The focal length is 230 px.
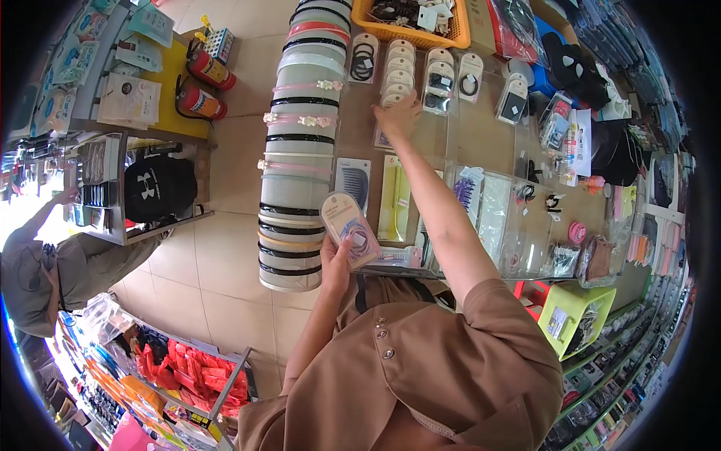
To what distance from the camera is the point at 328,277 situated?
0.395 m

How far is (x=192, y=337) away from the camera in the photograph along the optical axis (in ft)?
4.850

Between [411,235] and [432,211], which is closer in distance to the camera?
[432,211]

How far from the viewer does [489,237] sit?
0.588 m

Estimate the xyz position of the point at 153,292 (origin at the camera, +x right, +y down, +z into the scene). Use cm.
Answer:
(-172.3, 58.2, 139.7)

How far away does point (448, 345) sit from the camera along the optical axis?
7.67 inches

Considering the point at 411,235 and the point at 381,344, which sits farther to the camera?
the point at 411,235

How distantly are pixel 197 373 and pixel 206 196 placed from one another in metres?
1.311

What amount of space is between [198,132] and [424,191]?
4.361ft

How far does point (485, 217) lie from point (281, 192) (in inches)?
20.52

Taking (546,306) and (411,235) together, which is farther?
(546,306)

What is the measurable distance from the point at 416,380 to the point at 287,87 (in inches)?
19.13

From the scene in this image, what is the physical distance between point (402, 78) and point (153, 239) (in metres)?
1.523

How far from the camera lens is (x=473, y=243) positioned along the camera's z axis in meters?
0.290

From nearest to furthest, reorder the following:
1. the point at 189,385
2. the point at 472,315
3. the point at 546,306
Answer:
the point at 472,315
the point at 546,306
the point at 189,385

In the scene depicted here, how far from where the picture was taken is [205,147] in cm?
112.8

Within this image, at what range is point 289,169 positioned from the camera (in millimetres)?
400

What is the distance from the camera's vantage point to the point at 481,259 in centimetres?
26.5

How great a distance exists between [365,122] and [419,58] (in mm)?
234

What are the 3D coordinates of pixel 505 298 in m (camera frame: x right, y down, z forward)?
(0.167, 0.078, 0.199)

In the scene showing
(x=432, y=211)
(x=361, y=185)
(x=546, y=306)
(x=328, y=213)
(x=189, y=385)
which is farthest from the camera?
(x=189, y=385)

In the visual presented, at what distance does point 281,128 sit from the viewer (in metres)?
0.388

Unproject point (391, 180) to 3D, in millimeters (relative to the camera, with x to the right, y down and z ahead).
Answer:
(98, -111, 542)
